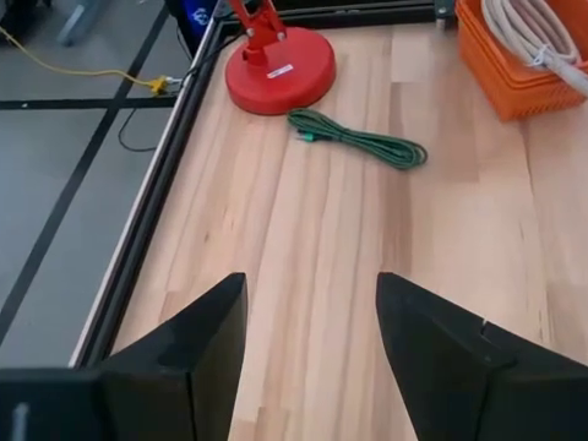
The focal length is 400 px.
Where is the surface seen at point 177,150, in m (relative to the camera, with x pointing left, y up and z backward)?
(0.146, 0.088, -0.489)

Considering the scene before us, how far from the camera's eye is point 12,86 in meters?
2.183

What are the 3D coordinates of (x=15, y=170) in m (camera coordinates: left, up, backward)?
(1.325, 0.236, -1.819)

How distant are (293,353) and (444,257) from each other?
0.164 meters

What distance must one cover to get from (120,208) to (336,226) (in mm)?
1405

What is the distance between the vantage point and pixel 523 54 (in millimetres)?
369

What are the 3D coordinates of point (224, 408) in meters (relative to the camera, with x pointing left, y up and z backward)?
(0.014, -0.039, -0.080)

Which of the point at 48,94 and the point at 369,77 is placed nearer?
the point at 369,77

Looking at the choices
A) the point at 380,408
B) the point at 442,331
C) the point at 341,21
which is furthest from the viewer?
the point at 341,21

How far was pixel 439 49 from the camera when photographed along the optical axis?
51.7cm

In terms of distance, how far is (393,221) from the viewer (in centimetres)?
40.1

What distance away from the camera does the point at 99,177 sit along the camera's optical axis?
1709mm

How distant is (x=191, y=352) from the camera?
6.4 cm

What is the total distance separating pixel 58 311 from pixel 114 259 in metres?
1.221

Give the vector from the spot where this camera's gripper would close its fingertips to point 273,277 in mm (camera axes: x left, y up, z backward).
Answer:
(26, -36, -280)

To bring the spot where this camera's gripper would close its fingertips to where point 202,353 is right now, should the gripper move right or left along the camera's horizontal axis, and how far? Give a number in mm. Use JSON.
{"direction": "left", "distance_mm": 21}

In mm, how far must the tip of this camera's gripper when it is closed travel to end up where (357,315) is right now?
261

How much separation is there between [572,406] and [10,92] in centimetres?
277.2

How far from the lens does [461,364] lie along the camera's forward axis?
6.7 cm

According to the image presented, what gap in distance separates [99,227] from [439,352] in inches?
66.70

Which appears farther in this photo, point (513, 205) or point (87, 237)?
point (87, 237)

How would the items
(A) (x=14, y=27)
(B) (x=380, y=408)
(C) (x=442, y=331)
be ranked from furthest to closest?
1. (A) (x=14, y=27)
2. (B) (x=380, y=408)
3. (C) (x=442, y=331)

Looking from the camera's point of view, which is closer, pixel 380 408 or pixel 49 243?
pixel 380 408

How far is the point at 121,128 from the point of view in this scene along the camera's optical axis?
1.850 m

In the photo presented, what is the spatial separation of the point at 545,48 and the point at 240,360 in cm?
40.9

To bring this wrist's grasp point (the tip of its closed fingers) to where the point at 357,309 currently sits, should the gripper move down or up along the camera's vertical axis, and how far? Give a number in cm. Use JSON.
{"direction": "down", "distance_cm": 6.0}

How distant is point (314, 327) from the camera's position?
1.174ft
